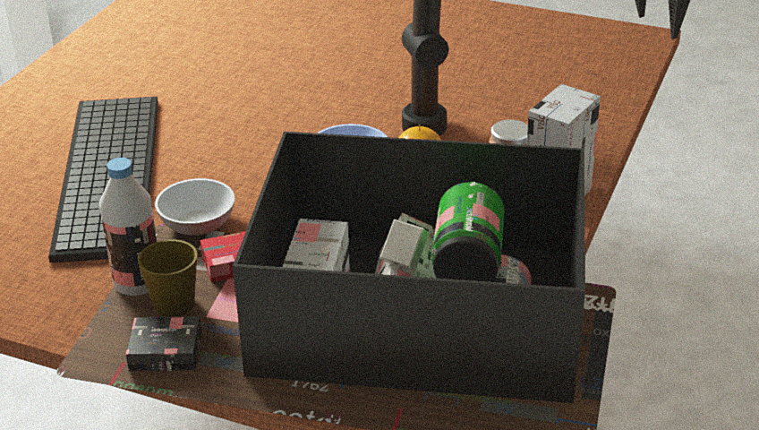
Prompt: Can you tell how far the cup located at x=174, y=286 is from the camera? Answer in m. Reply in plain English.
Response: Approximately 1.55 m.

Prompt: From where this photo was taken, how far away is the block located at x=405, y=245? Answer in m. Reply in plain English.
Response: Its depth is about 1.51 m.

Prompt: If I'm looking through this camera, how far away is the box located at x=164, y=343? Answer in m. Reply in plain English.
Response: Roughly 1.50 m from the viewpoint.

Prompt: Say which is nearer to the lens: the point at x=239, y=221 or the point at x=191, y=90. Reply in plain English.
Response: The point at x=239, y=221 is closest.

